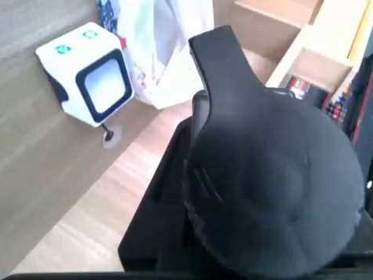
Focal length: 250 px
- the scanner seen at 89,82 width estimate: 4.3 inches
